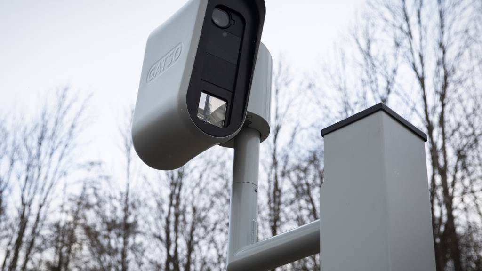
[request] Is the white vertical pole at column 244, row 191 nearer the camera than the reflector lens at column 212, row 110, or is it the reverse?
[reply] reflector lens
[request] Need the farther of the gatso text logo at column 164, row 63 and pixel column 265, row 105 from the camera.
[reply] pixel column 265, row 105
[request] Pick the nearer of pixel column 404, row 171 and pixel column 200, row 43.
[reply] pixel column 404, row 171
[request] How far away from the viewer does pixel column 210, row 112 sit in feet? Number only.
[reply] 8.3
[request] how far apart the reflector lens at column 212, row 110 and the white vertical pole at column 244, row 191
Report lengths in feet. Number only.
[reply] 2.0
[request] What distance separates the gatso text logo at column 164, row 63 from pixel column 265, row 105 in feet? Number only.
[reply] 1.9
